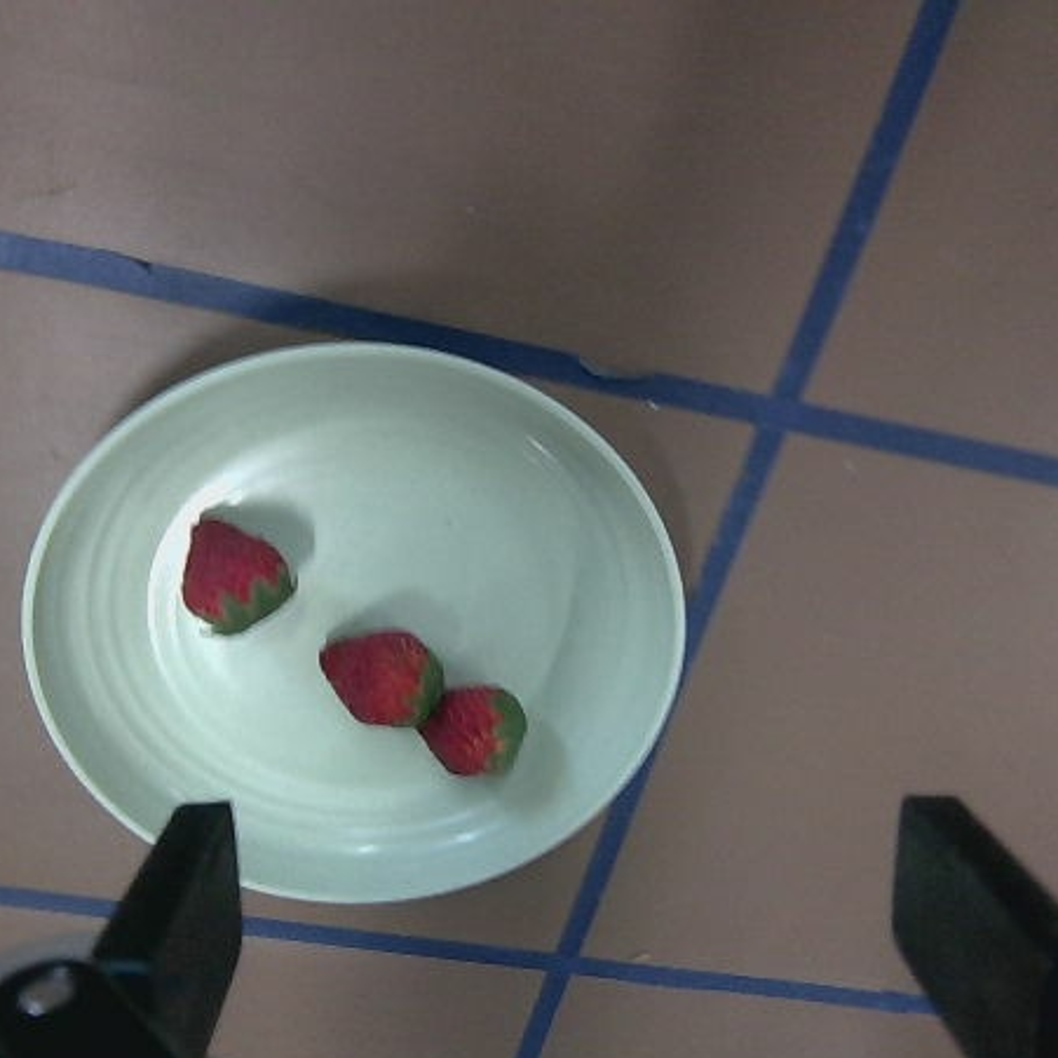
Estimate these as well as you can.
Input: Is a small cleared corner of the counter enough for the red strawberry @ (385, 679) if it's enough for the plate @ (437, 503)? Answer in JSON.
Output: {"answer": "yes"}
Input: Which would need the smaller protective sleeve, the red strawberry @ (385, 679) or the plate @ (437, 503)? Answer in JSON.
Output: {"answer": "the red strawberry"}
